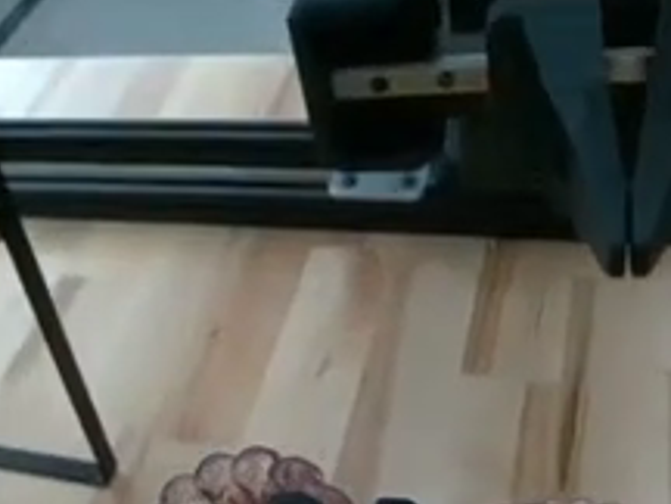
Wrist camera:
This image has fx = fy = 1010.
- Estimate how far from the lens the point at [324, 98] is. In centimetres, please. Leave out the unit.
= 31.8
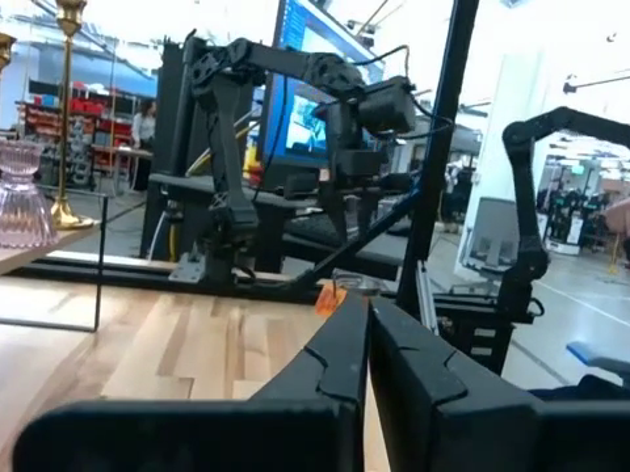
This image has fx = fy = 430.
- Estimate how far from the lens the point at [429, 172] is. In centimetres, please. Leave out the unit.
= 74.3
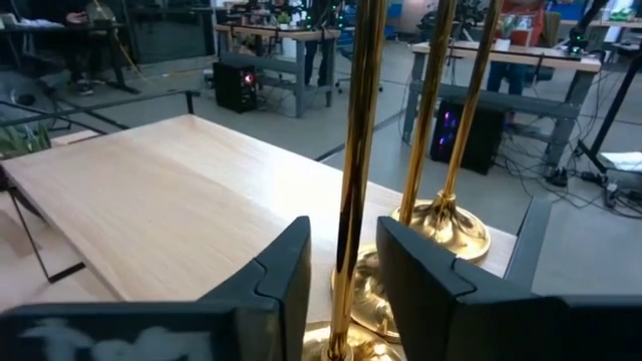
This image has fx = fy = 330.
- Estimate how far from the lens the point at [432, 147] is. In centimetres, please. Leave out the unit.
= 271.9
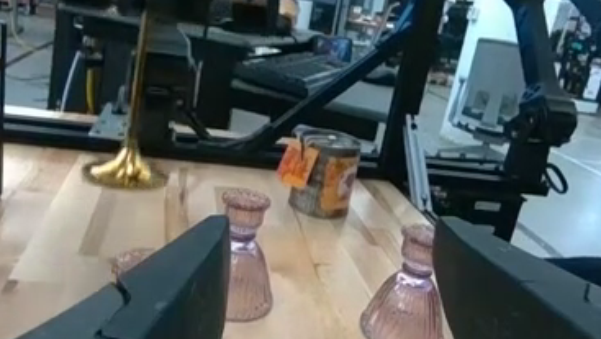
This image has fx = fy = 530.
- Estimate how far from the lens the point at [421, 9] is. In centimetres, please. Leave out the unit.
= 70.1
